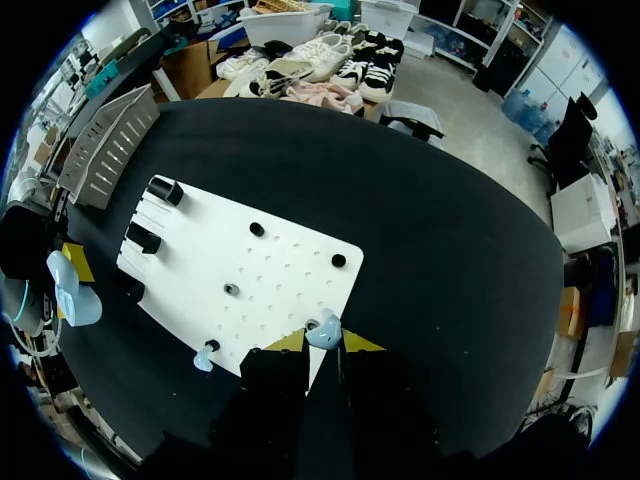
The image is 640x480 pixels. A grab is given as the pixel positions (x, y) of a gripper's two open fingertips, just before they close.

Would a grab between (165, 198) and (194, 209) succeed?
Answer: Yes

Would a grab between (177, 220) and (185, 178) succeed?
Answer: Yes

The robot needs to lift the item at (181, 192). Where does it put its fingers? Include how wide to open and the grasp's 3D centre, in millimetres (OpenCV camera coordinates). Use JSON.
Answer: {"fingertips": [[171, 213], [191, 185]], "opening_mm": 39, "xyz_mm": [-161, -58, 192]}

